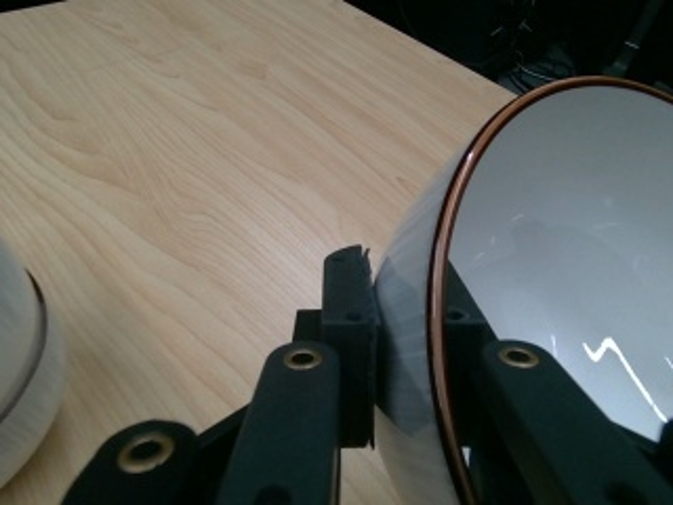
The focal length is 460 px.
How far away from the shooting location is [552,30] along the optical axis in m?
1.948

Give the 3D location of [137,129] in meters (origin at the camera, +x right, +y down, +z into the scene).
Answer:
(-0.155, -0.096, 0.359)

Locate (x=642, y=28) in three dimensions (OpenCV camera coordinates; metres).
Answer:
(1.330, -0.975, 1.943)

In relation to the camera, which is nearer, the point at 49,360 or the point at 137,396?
the point at 49,360

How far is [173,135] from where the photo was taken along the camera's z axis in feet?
1.172

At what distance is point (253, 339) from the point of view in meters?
0.247

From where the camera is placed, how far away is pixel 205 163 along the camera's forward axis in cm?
33.9

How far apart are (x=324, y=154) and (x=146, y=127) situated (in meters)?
0.143

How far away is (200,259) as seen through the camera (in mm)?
281

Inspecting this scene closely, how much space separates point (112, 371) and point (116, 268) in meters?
0.067

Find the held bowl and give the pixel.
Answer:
(615, 261)

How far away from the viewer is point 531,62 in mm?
2019

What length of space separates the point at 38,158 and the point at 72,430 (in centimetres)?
21.2

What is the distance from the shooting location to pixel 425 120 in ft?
1.298

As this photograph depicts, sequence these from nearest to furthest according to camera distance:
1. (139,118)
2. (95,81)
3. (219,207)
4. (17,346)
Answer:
(17,346) < (219,207) < (139,118) < (95,81)

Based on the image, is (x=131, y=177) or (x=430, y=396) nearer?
(x=430, y=396)

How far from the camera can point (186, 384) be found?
0.750 feet

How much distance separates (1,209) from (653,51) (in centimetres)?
249.7
